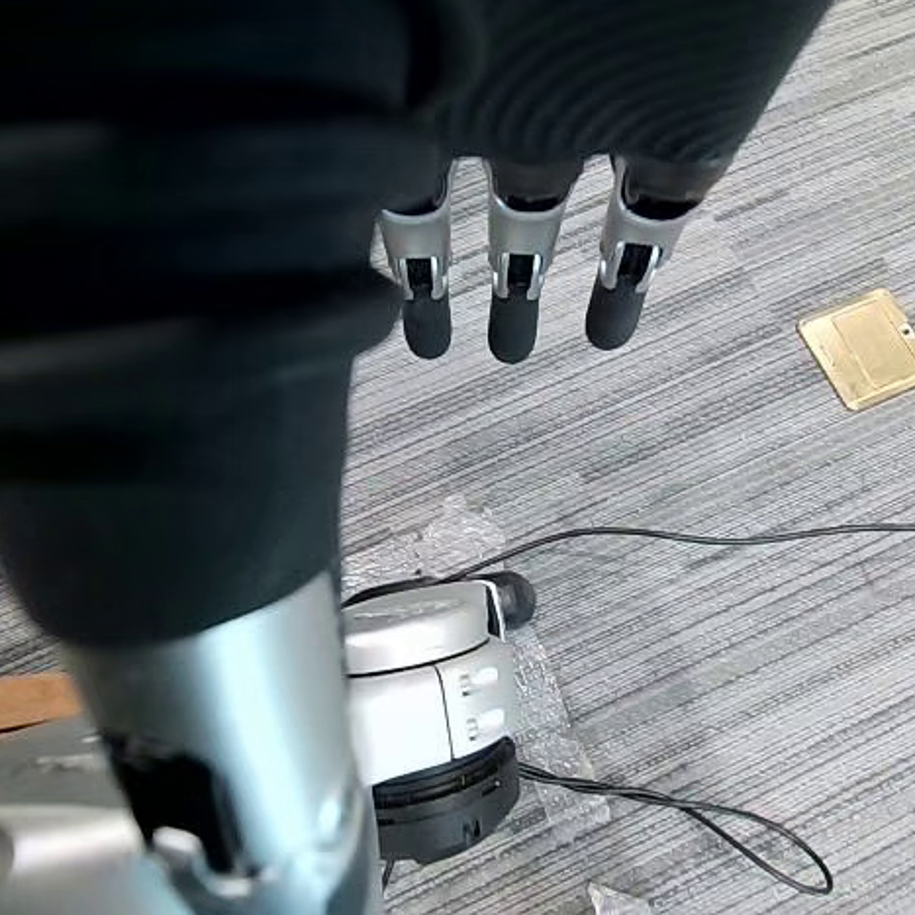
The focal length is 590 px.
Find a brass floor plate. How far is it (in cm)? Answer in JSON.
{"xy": [870, 347], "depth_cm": 70.3}
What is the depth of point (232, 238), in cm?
8.0
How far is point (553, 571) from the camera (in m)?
0.659
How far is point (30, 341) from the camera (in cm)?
8.1
